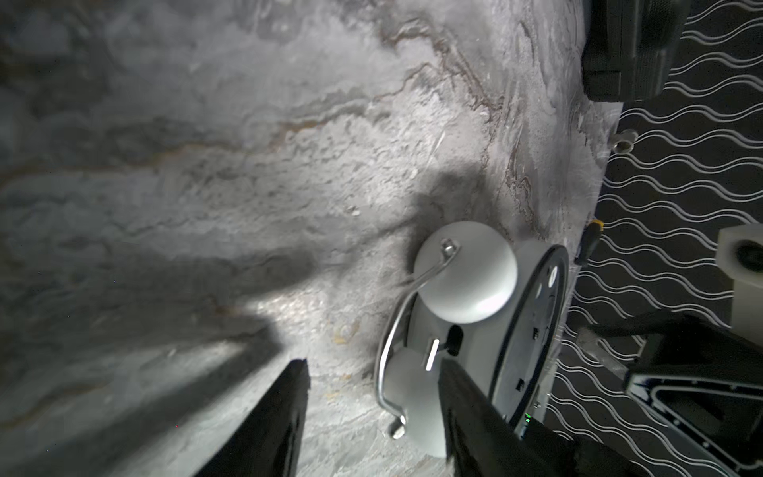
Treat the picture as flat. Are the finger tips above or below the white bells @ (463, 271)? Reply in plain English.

The finger tips appear below the white bells @ (463, 271) in the picture.

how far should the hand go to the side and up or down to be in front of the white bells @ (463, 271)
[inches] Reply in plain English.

Aiming the tool tip at the white bells @ (463, 271) without moving forward requires 1.6 inches right and 0.6 inches up.

